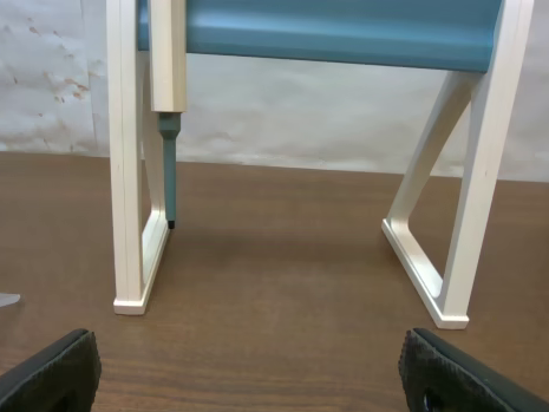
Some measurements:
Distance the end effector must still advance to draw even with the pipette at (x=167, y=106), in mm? 180mm
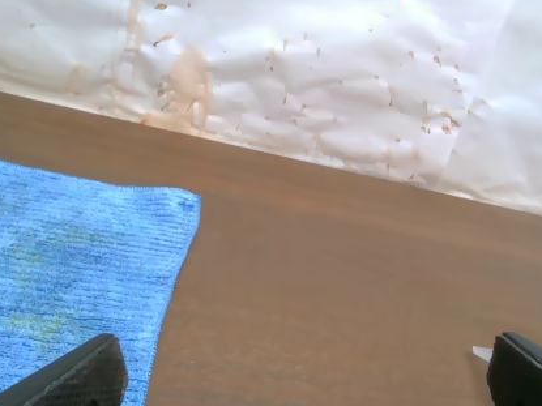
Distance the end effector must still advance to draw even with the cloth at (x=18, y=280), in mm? 162mm
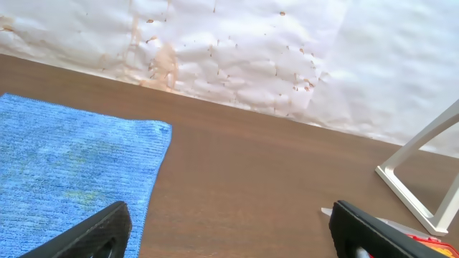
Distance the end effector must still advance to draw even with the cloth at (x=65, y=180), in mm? 146mm
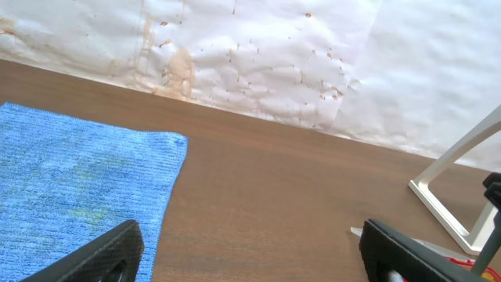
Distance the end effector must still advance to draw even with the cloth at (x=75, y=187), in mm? 161mm
